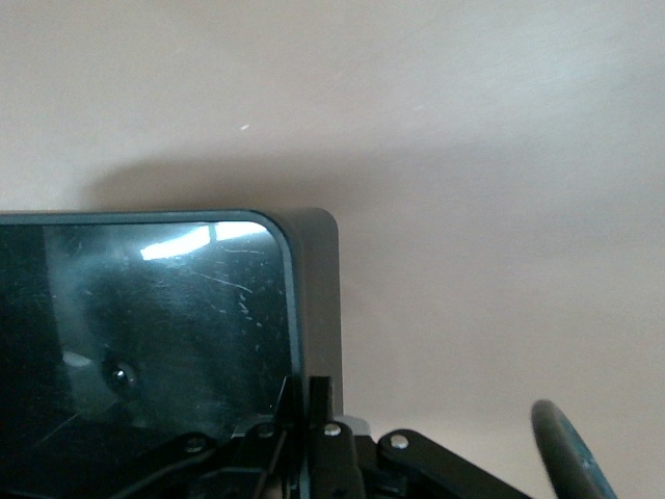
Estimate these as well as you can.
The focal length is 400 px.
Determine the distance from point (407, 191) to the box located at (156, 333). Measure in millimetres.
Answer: Around 208 mm, point to point.
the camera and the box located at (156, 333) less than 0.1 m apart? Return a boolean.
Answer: false
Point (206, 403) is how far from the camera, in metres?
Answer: About 0.23 m from the camera.
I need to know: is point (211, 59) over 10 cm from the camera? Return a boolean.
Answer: true
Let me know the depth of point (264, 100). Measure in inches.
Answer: It's 12 in away.
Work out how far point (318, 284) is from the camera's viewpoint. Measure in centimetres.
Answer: That's 16 cm.
